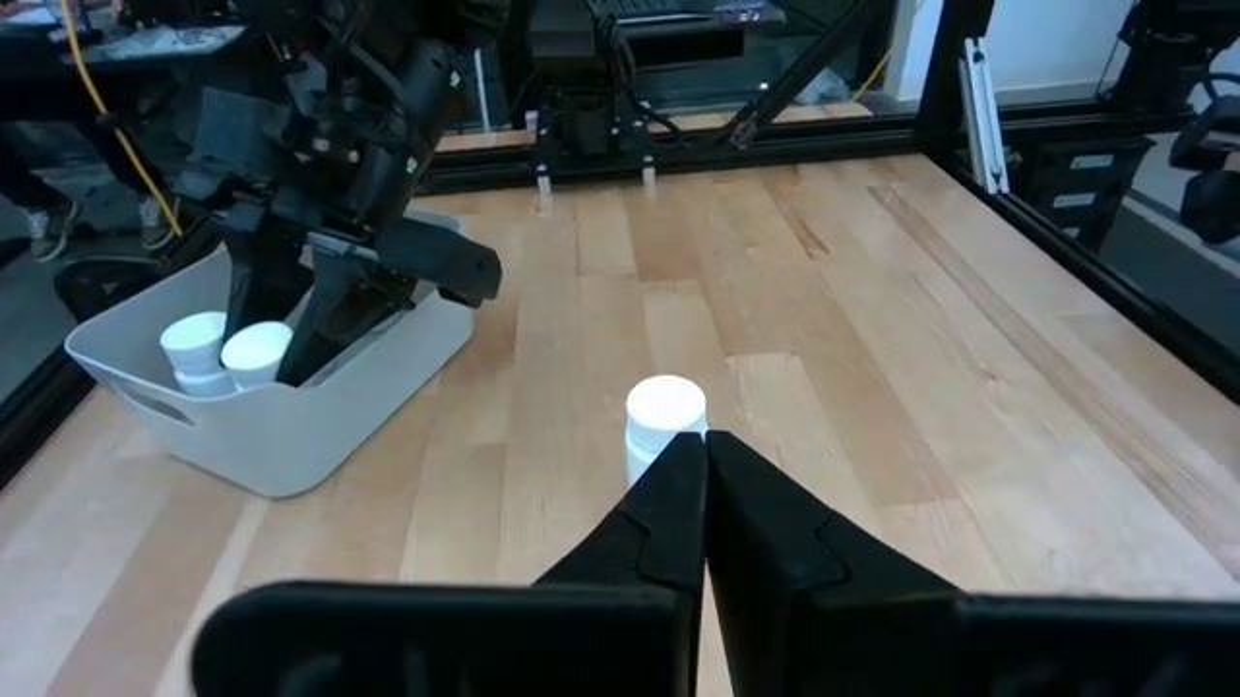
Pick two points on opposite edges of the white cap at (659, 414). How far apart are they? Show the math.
Actual size ≈ 3.4 cm
Edges: (628, 414), (706, 414)
Size in pixels = 706 - 628 = 78 px
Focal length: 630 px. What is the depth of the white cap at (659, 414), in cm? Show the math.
Depth = focal length * actual size / size in pixels = 630 * 3.4 / 78 = 27.5 cm
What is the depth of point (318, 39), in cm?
29.8
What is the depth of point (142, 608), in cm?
28.9
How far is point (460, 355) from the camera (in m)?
0.429
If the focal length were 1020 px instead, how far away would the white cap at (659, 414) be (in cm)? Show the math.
Depth = focal length * actual size / size in pixels = 1020 * 3.4 / 78 = 44.5 cm
